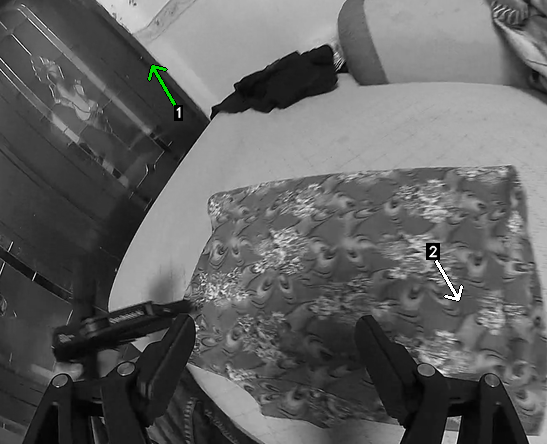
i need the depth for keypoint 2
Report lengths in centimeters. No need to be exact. 16
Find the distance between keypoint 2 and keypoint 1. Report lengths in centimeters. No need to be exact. 139
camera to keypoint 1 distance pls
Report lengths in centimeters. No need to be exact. 97
